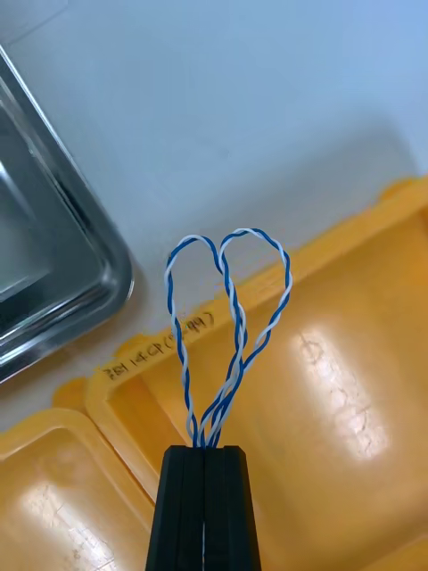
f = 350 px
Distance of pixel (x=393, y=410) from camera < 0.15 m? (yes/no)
No
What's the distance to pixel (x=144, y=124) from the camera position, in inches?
10.3 in
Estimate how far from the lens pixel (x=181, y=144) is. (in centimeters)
26.6 cm
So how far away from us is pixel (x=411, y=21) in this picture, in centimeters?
25.9 cm
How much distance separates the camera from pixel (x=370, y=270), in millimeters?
290 mm
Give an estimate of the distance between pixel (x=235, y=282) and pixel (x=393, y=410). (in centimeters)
18.6 cm
